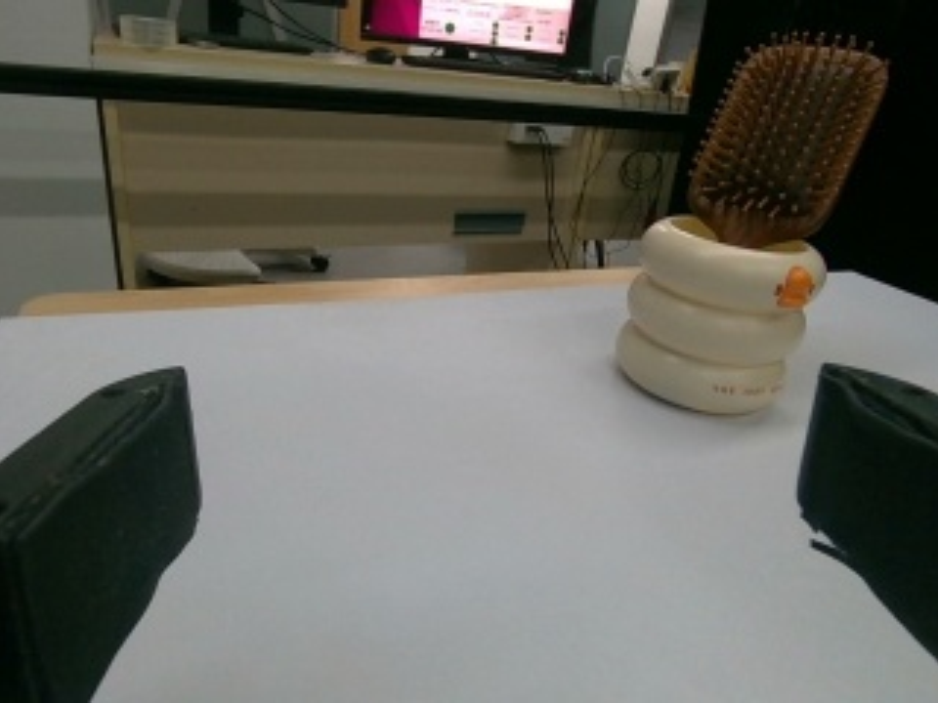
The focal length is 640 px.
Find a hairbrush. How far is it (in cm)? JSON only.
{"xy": [804, 89], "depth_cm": 36.6}
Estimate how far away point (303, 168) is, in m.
1.457
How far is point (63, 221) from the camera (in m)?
1.272
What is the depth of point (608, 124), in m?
1.373
